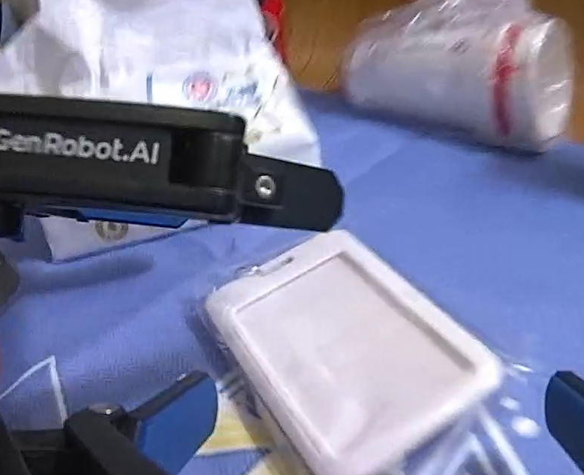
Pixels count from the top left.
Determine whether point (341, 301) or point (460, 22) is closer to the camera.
Point (341, 301)

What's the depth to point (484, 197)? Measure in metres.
0.292 m

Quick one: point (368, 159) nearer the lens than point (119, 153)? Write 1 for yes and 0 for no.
0

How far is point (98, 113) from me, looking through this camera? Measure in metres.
0.110 m

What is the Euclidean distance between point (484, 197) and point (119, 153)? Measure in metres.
0.228 m

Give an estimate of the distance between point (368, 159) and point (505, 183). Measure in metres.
0.087 m

